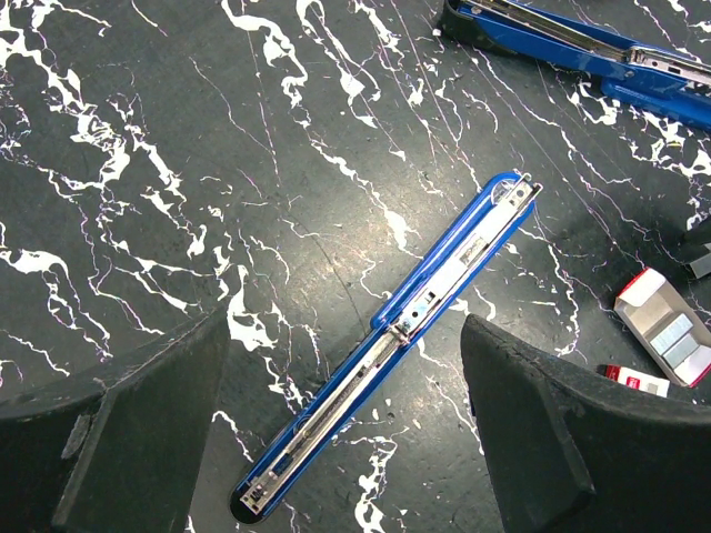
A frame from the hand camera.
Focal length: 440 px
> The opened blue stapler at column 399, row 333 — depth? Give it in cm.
27.0 centimetres.
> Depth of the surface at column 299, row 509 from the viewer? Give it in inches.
The camera is 10.9 inches from the surface at column 299, row 509.
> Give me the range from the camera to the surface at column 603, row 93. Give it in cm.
Around 33.5 centimetres.
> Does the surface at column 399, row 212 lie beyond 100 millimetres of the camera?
Yes.
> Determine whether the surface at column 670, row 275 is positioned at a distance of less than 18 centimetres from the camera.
No.
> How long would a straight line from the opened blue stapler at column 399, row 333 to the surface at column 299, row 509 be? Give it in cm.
13.0 centimetres
